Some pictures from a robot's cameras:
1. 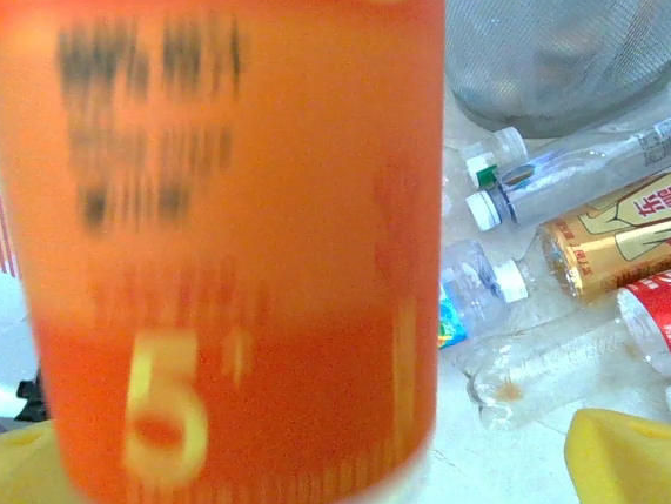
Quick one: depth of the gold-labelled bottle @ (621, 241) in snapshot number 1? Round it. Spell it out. twelve inches
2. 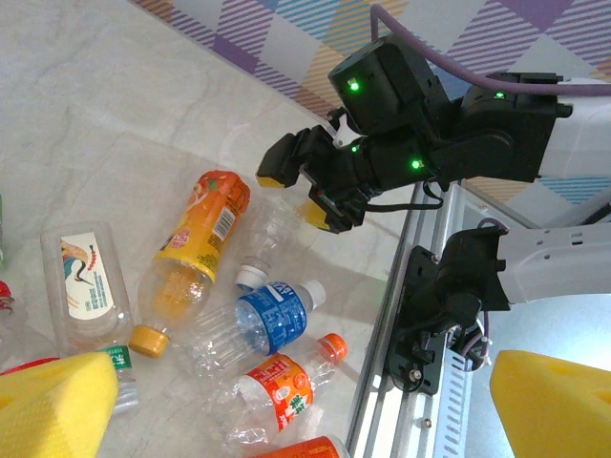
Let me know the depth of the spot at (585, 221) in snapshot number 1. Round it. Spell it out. twelve inches
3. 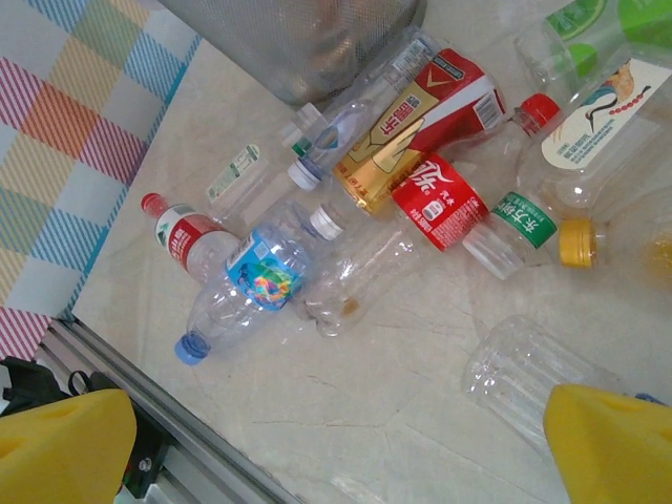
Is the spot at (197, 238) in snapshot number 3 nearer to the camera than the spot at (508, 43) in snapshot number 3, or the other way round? the spot at (508, 43) in snapshot number 3
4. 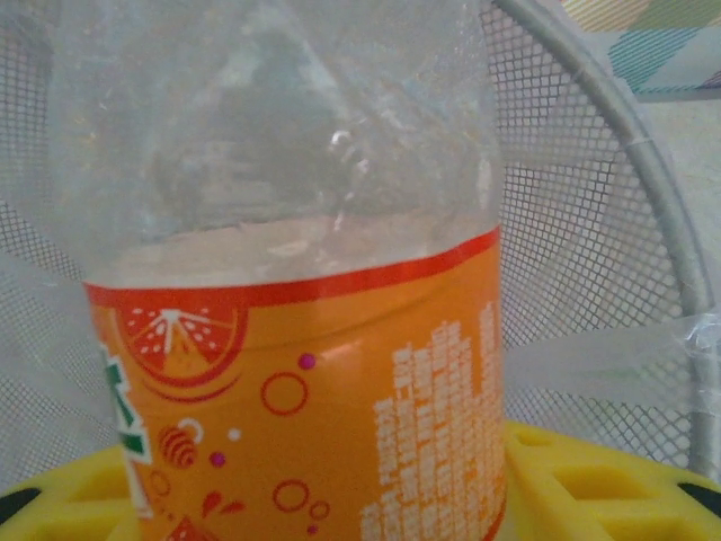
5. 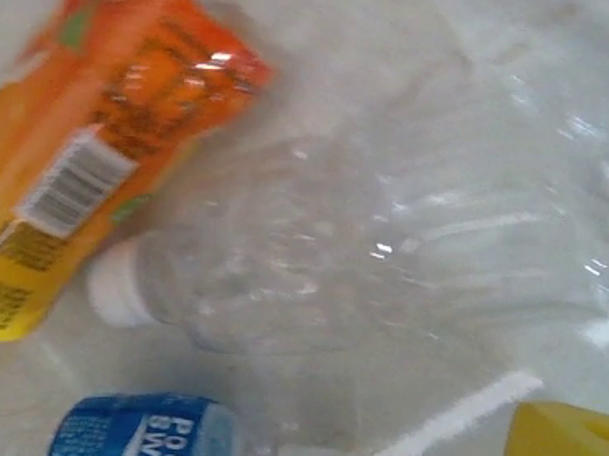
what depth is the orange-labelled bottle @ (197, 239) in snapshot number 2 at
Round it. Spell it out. fourteen inches
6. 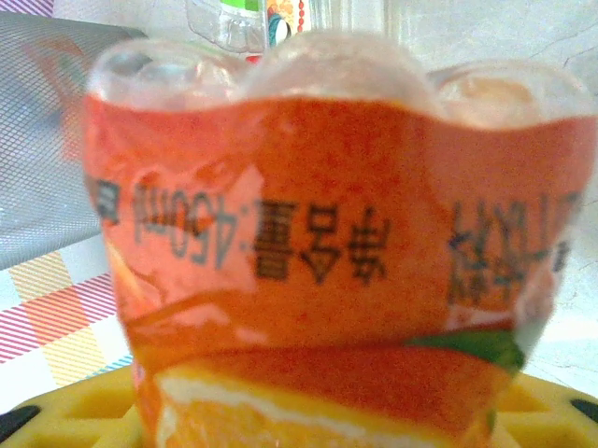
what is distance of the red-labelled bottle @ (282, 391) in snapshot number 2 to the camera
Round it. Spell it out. thirteen inches
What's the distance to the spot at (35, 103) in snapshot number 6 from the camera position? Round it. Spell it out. twelve inches
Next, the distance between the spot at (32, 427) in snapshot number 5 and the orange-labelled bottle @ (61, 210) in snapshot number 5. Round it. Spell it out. five inches
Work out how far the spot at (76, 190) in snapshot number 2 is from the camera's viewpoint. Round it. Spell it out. sixteen inches
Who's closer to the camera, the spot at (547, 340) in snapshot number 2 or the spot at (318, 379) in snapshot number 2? the spot at (318, 379) in snapshot number 2
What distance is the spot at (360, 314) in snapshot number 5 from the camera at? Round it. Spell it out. nine inches
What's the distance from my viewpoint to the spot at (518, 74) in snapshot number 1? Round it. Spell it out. fifteen inches
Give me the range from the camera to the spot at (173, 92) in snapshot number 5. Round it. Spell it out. seven inches
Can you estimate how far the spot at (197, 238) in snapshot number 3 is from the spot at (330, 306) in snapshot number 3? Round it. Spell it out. seven inches
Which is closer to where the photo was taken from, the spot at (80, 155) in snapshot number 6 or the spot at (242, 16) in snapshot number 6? the spot at (242, 16) in snapshot number 6
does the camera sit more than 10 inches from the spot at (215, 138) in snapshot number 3 yes
